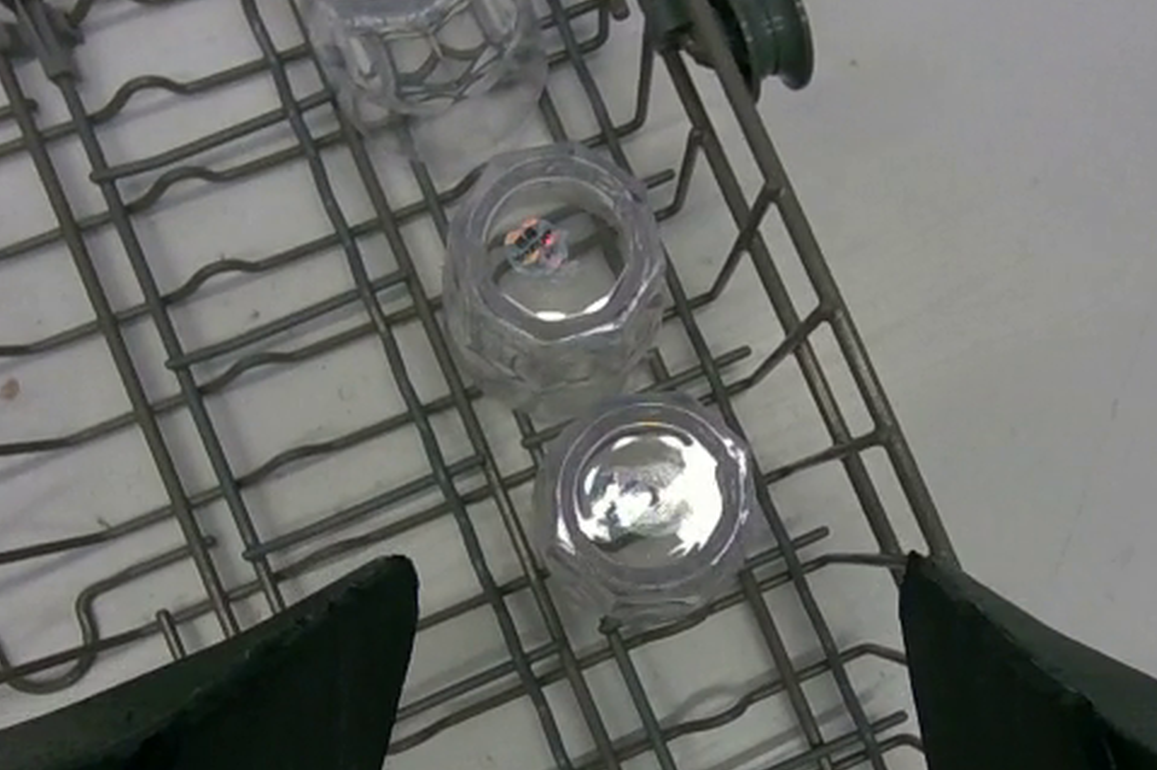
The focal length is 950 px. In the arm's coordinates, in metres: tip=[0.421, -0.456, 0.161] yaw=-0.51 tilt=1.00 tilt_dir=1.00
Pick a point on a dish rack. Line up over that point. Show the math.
Dish rack: at (194, 404)
Where the gripper would land: (629, 626)
Gap right in the image ≈ -0.122 m
Gap up in the image ≈ 0.061 m
Image right, in the arm's axes = (cos(yaw), sin(yaw)) = (cos(-0.51), sin(-0.51)) = (0.873, -0.488)
Image up, in the arm's axes = (-sin(yaw), cos(yaw)) = (0.488, 0.873)
Move = gap right × image right + gap up × image up = -0.122 × (0.873, -0.488) + 0.061 × (0.488, 0.873) = (-0.077, 0.113) m
Goal = tip + move = (0.421, -0.456) + (-0.077, 0.113) = (0.344, -0.343) m
Distance to move = √((-0.077)² + 0.113²) = 0.137 m
Lined up before moving (within 0.02 m)? 0.137 ≥ 0.02, so no
